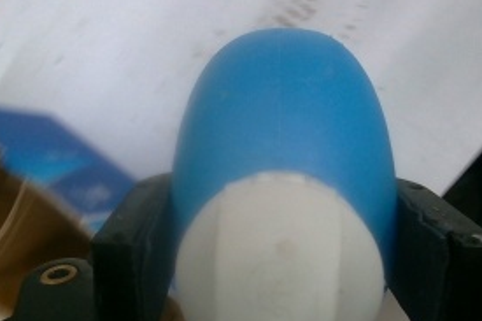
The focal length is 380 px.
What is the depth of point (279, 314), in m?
0.06
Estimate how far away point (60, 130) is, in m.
0.39
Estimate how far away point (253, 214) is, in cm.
6.6
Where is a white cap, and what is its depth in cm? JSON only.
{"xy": [279, 276], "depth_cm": 6.1}
